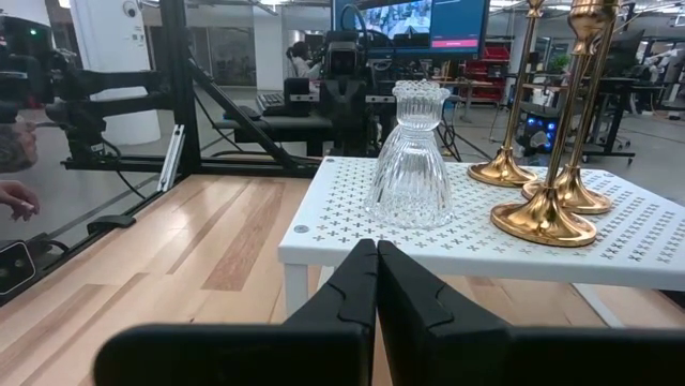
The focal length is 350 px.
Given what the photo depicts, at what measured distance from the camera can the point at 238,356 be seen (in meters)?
0.035

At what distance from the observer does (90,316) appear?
1.118ft

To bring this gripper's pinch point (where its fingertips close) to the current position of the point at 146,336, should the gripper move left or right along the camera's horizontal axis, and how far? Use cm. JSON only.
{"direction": "left", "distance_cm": 3.0}

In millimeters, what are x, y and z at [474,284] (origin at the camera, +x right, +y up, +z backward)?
(155, -104, -412)

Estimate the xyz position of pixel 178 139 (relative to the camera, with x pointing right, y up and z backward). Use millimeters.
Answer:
(-337, 115, -713)

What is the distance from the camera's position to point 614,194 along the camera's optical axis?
0.318m

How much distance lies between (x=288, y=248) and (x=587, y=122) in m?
0.242

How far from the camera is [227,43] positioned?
353.6cm

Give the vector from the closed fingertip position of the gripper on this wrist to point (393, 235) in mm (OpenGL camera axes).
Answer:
(22, -7, -119)

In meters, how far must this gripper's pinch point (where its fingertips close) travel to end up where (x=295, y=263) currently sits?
0.112

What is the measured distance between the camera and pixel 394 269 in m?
0.082

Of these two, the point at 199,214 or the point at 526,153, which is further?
the point at 526,153

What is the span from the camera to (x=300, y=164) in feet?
2.524

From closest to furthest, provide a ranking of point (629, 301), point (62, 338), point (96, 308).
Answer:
1. point (62, 338)
2. point (96, 308)
3. point (629, 301)

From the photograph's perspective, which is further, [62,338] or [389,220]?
[62,338]

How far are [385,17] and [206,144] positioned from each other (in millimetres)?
682

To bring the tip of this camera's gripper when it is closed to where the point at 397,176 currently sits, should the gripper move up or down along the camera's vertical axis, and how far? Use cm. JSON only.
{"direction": "up", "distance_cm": 3.2}

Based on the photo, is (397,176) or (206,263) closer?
(397,176)

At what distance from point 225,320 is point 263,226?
205 mm

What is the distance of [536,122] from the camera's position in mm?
3506

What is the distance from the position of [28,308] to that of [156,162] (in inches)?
18.62

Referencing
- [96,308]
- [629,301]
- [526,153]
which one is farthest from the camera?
[526,153]

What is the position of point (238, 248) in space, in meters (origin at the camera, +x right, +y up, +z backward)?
(-0.142, -0.070, -0.473)

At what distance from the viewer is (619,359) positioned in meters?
0.036

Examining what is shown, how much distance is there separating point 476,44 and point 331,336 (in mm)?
1060

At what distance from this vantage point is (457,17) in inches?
37.10
